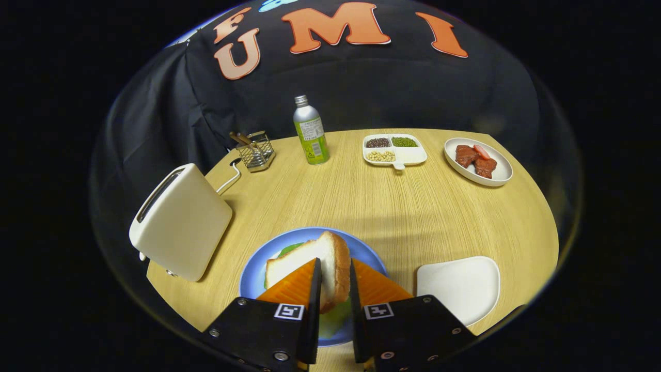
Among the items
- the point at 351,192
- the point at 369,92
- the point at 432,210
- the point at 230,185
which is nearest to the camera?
the point at 432,210

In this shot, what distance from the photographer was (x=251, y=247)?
269 mm

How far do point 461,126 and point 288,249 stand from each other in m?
0.760

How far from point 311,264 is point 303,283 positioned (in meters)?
0.028

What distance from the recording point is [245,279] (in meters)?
0.182

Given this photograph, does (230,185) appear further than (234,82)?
No

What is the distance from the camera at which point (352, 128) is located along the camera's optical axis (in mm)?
655

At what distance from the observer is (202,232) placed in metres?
0.232

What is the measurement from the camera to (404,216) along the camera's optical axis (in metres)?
0.273

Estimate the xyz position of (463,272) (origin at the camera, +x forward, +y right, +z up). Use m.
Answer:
(0.159, 0.181, -0.128)

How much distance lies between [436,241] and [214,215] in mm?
400

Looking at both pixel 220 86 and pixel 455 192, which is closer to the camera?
pixel 455 192

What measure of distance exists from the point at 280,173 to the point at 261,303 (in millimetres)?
422

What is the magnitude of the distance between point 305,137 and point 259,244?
0.291m

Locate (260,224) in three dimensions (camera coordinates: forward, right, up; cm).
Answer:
(31.2, -15.0, -7.3)

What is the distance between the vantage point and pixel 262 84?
1.827 ft

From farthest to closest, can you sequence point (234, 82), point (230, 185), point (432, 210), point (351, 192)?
point (234, 82)
point (230, 185)
point (351, 192)
point (432, 210)

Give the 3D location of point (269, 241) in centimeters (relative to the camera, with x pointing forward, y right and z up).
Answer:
(23.1, -9.8, -8.3)

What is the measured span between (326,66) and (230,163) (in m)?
0.562

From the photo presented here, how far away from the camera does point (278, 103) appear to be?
0.626 metres

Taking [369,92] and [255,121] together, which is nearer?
[369,92]

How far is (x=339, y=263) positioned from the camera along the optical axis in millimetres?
122

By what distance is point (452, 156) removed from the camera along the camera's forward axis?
0.365m
